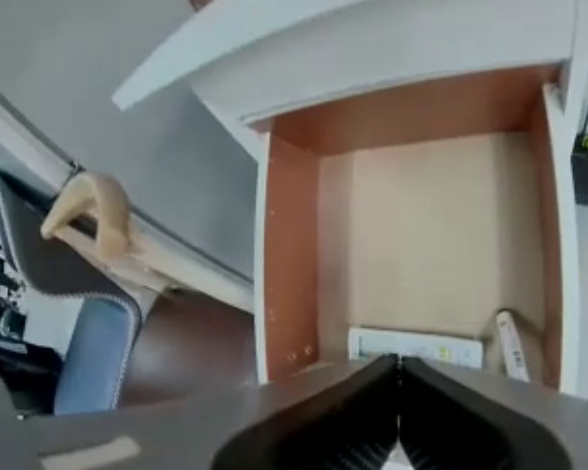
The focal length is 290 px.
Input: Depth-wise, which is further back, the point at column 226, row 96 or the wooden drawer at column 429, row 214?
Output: The wooden drawer at column 429, row 214.
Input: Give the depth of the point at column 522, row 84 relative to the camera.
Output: 15.4 centimeters from the camera.
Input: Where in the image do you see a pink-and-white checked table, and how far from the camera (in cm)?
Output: I can't find the pink-and-white checked table in this picture.
